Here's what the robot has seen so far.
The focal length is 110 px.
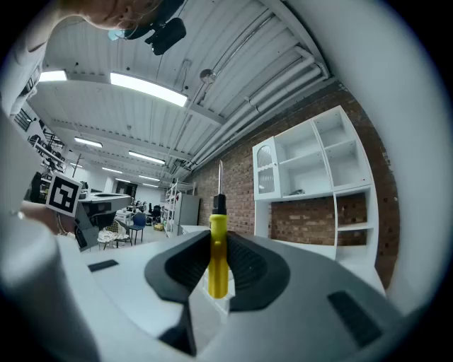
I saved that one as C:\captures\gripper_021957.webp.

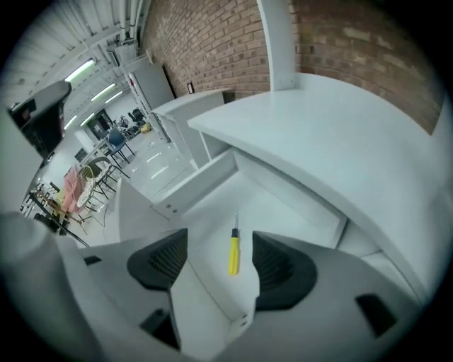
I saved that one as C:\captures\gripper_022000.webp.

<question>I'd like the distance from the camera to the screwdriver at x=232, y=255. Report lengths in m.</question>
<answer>0.19m.</answer>
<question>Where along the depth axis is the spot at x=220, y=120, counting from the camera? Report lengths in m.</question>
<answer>0.19m.</answer>
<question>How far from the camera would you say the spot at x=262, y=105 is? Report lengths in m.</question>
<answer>0.21m.</answer>
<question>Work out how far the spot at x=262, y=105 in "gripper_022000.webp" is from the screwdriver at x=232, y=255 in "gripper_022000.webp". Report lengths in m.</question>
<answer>0.34m.</answer>
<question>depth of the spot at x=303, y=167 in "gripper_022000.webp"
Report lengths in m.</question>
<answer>0.08m.</answer>
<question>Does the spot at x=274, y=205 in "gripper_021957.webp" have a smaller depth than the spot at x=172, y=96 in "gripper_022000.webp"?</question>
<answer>Yes.</answer>
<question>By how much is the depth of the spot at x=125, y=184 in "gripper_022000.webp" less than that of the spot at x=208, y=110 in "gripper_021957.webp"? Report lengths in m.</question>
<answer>1.61m.</answer>
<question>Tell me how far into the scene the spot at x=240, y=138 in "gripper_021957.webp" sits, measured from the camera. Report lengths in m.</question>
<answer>2.06m.</answer>
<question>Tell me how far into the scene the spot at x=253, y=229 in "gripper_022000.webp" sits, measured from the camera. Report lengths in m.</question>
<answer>0.23m.</answer>
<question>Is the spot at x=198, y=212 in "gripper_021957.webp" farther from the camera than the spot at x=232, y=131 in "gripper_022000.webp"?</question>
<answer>Yes.</answer>
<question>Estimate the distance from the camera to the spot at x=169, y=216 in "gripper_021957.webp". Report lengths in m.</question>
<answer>3.33m.</answer>
